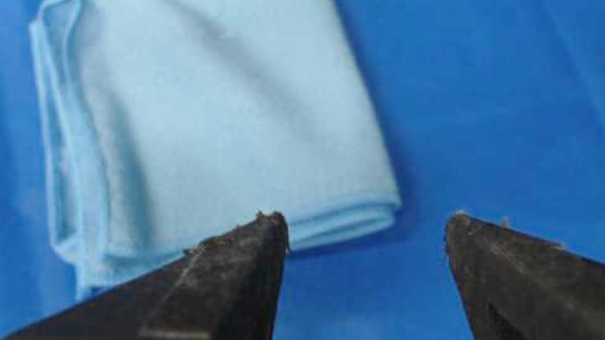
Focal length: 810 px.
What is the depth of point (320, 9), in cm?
40.2
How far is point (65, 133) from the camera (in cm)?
36.2
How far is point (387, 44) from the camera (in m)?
0.41
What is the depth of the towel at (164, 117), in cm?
37.3
